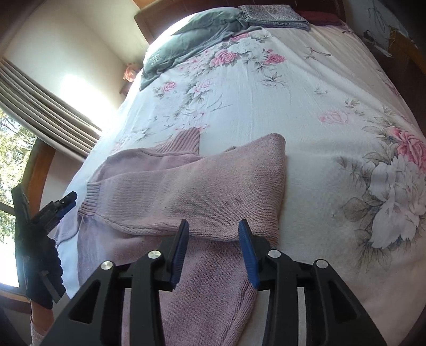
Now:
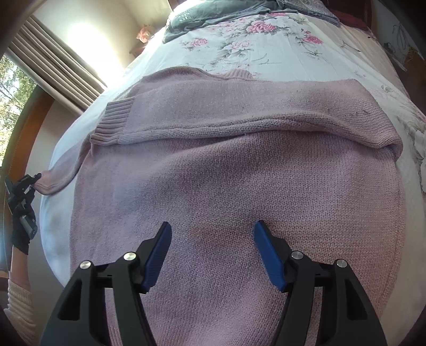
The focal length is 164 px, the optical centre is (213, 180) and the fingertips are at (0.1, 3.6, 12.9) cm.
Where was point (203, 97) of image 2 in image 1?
[131, 194]
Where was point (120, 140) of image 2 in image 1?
[95, 218]
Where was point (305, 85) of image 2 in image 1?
[197, 172]
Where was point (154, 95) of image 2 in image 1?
[109, 186]
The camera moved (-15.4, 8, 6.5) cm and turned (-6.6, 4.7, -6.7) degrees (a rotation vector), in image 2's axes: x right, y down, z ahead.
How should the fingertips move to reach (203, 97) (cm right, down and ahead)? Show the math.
Same point in image 1: (131, 194)
Lens distortion: too large to triangulate
Estimated depth ≈ 18.1 cm
Right of the camera ≈ -1.2 cm
Down from the camera ≈ -10.1 cm
From the fingertips = (right, down, depth) - fingertips = (-1.2, -10.1, 18.1) - (0.1, 3.6, 12.9) = (-1.3, -13.7, 5.2) cm
Between the fingers? no
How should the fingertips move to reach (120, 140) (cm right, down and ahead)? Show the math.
Same point in image 1: (95, 218)
Lens distortion: too large to triangulate
Estimated depth ≈ 21.1 cm
Right of the camera ≈ -13.9 cm
Down from the camera ≈ -6.1 cm
From the fingertips = (right, down, depth) - fingertips = (-13.9, -6.1, 21.1) - (0.1, 3.6, 12.9) = (-14.0, -9.7, 8.2) cm
Between the fingers? no
